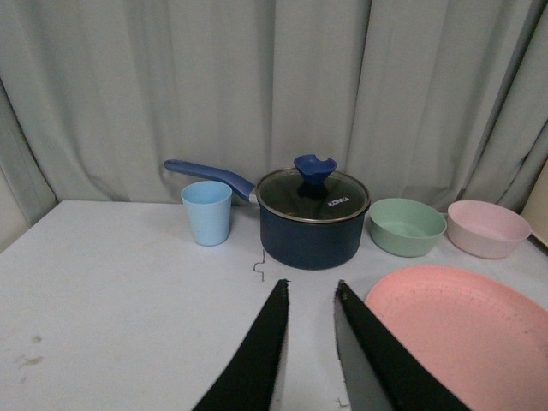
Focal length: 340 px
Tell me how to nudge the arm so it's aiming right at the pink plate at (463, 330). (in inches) right: 8.5 in, down: 9.9 in
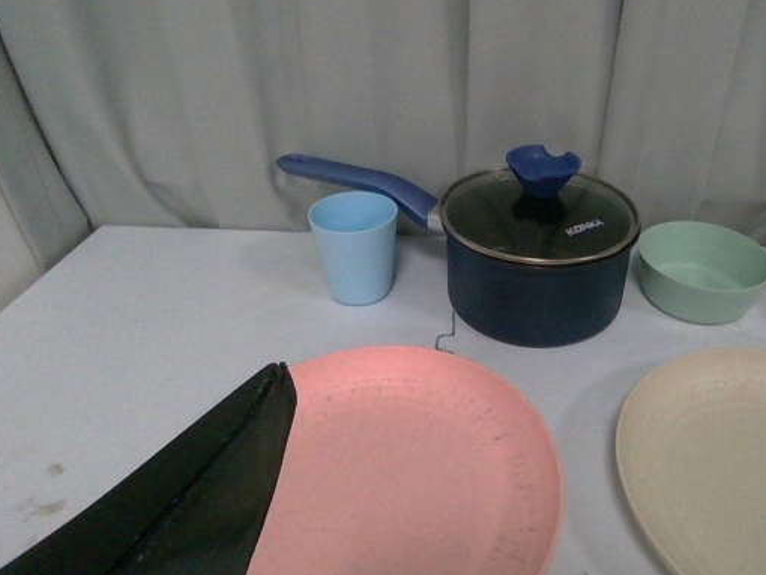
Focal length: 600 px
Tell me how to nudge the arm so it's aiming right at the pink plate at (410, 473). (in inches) left: 1.9 in, down: 9.9 in
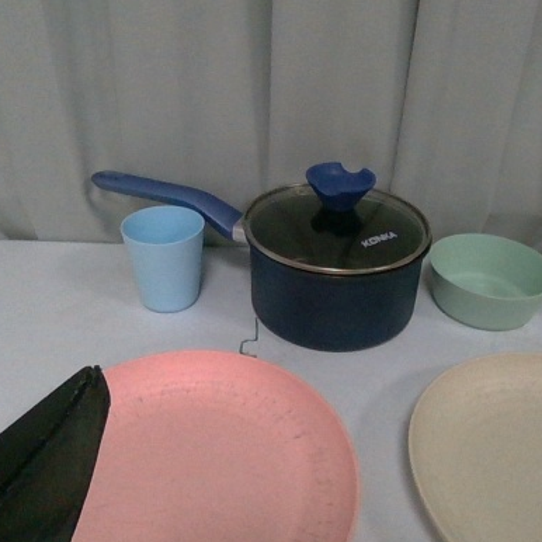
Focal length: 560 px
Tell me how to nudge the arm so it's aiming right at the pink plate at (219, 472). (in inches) left: 1.8 in, down: 9.9 in
